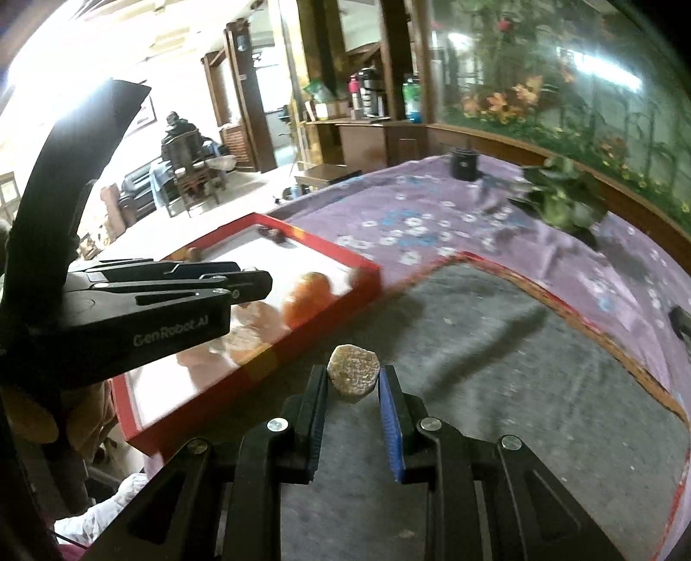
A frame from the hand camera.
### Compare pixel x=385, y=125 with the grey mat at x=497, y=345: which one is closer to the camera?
The grey mat at x=497, y=345.

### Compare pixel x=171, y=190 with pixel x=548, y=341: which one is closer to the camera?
Pixel x=548, y=341.

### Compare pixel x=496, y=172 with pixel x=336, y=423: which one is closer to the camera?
Pixel x=336, y=423.

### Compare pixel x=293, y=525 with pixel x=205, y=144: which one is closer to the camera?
Pixel x=293, y=525.

